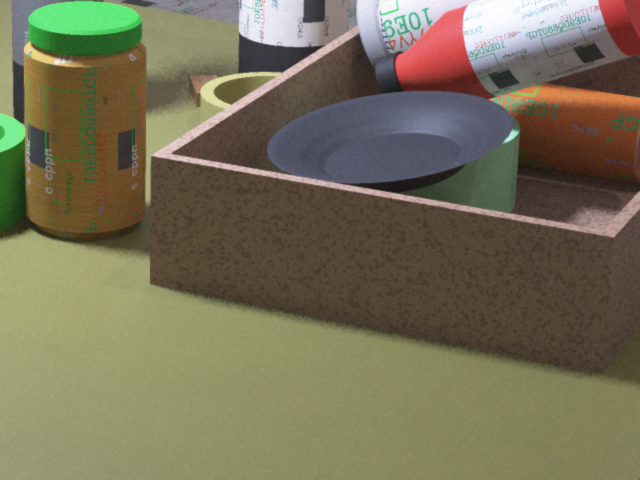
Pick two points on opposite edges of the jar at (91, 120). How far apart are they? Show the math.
Physical size: about 6.8 cm
Edge pixels: (25, 120), (145, 120)
Size in pixels = 145 - 25 = 120 px
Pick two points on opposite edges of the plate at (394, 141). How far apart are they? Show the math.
Physical size: about 13.7 cm
Edge pixels: (268, 155), (511, 130)
Size in pixels = sqrt((511 - 268)^2 + (155 - 130)^2) = 244 px
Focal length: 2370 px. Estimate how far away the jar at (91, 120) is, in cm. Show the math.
Distance from the camera = focal length * physical size / size in pixels = 2370 * 6.8 / 120 = 134.3 cm
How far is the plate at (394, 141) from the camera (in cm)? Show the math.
Distance from the camera = focal length * physical size / size in pixels = 2370 * 13.7 / 244 = 133.1 cm
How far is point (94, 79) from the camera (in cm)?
133.0
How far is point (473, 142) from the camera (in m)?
1.345
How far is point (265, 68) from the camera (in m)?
1.619
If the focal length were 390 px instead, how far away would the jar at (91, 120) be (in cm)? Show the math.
Distance from the camera = focal length * physical size / size in pixels = 390 * 6.8 / 120 = 22.1 cm
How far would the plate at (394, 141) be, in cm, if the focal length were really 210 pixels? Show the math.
Distance from the camera = focal length * physical size / size in pixels = 210 * 13.7 / 244 = 11.8 cm
